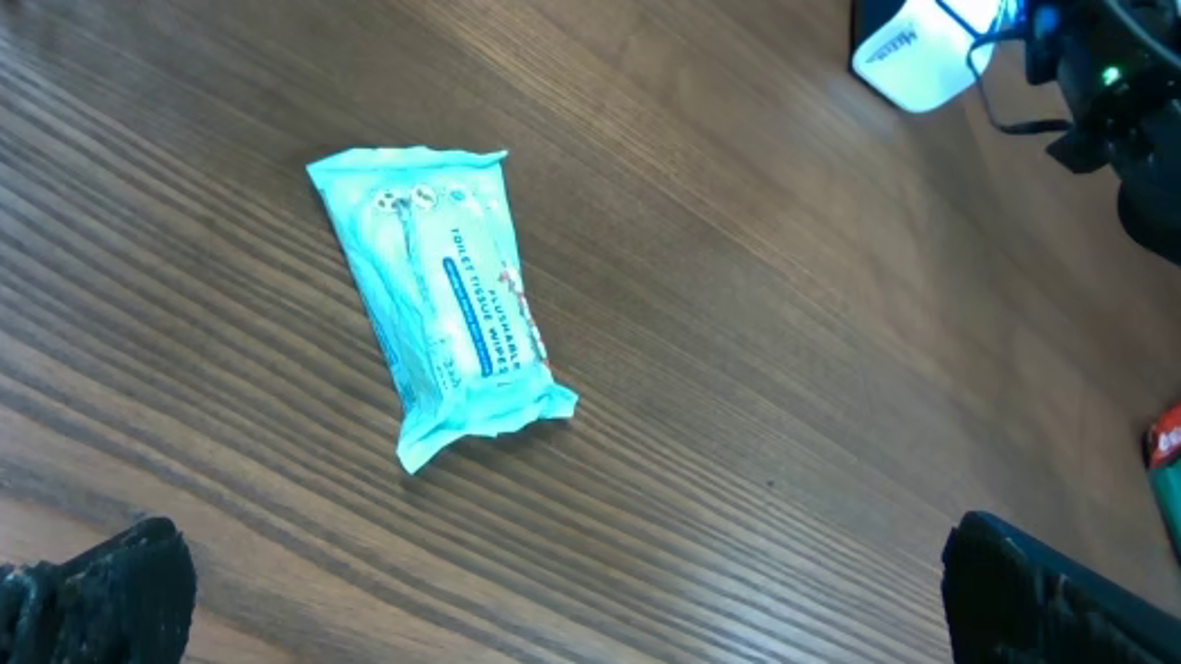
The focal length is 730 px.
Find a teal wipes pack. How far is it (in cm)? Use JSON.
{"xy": [417, 199], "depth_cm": 28.5}
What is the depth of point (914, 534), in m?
0.435
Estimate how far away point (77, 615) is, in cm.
7.2
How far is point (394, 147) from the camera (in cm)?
31.8
